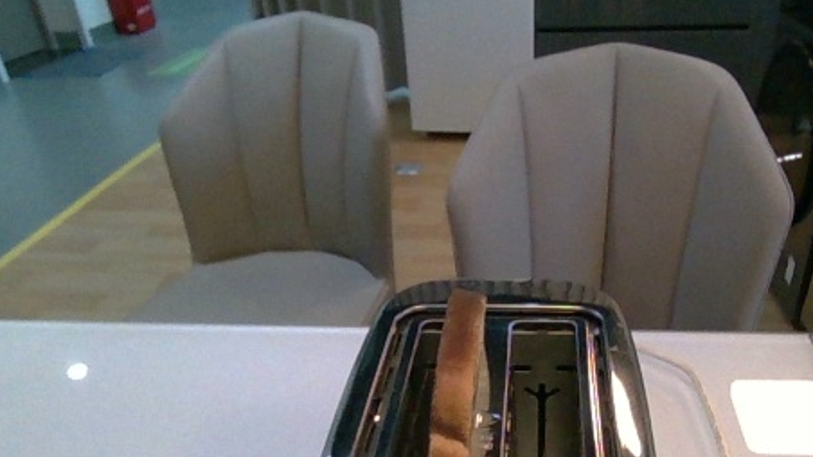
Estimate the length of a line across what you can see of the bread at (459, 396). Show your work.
Real span ≈ 2.1 cm
Endpoints: (432, 393), (478, 399)
Apparent span = sqrt((478 - 432)^2 + (399 - 393)^2) = 46 px
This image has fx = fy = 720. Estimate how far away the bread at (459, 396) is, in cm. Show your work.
Depth = focal length * real span / apparent span = 720 * 2.1 / 46 = 32.9 cm
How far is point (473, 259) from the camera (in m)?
1.068
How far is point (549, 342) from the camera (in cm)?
42.5
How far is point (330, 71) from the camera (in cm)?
132.5
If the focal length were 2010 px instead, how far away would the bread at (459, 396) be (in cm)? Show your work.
Depth = focal length * real span / apparent span = 2010 * 2.1 / 46 = 91.8 cm
